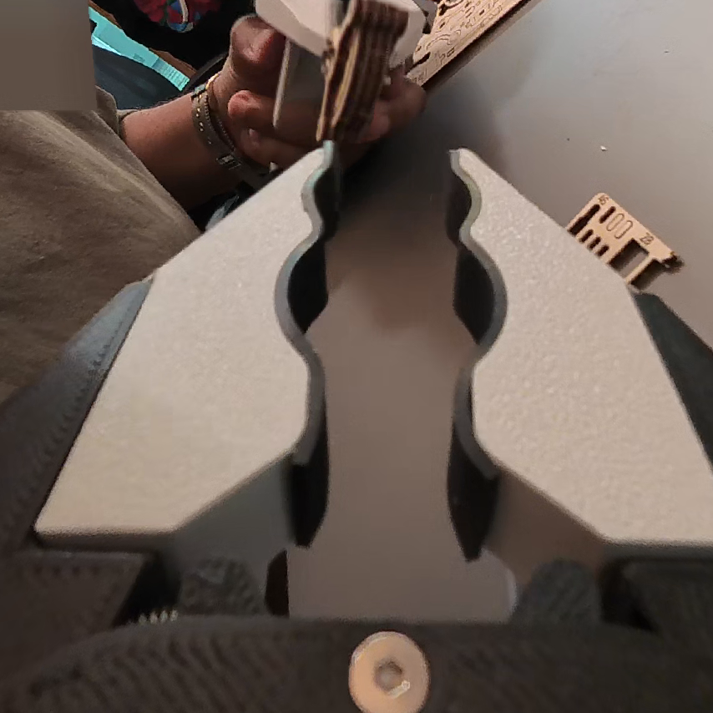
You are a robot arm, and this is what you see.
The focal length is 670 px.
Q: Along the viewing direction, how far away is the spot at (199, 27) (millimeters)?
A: The spot at (199, 27) sits about 1169 mm away.
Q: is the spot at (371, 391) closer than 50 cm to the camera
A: yes
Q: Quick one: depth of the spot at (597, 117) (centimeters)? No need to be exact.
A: The camera is 21 cm from the spot at (597, 117).
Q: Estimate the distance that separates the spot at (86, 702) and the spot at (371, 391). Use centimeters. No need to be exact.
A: Straight line: 19 cm.
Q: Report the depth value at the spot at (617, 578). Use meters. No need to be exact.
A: Roughly 0.07 m.
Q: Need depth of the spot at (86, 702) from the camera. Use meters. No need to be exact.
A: That's 0.06 m.
